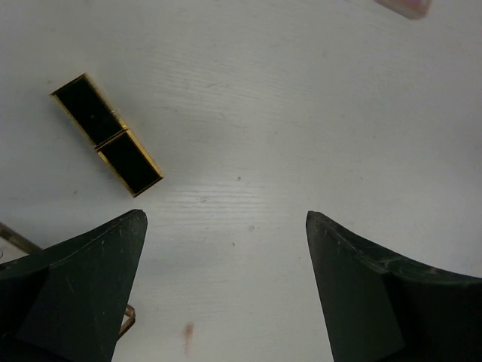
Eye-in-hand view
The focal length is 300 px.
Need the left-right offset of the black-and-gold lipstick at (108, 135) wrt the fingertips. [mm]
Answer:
69 millimetres left.
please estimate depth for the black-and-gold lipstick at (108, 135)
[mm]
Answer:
The depth is 172 millimetres.
